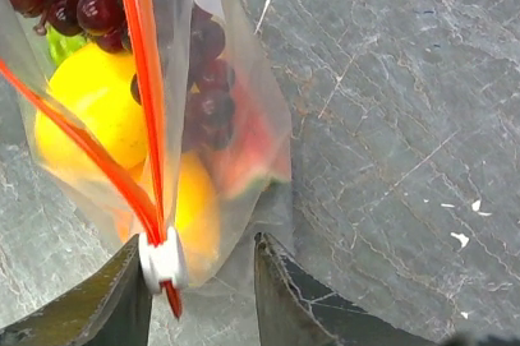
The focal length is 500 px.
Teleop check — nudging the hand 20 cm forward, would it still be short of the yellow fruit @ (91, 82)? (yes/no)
No
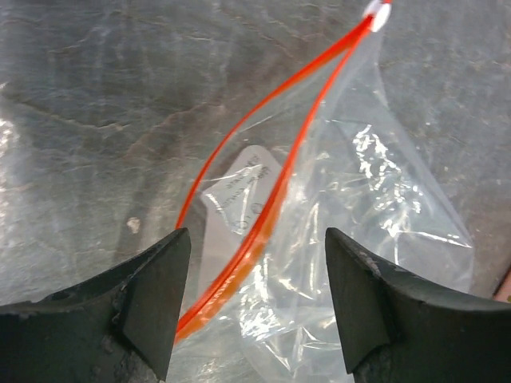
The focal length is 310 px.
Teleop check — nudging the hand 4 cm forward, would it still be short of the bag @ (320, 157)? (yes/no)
Yes
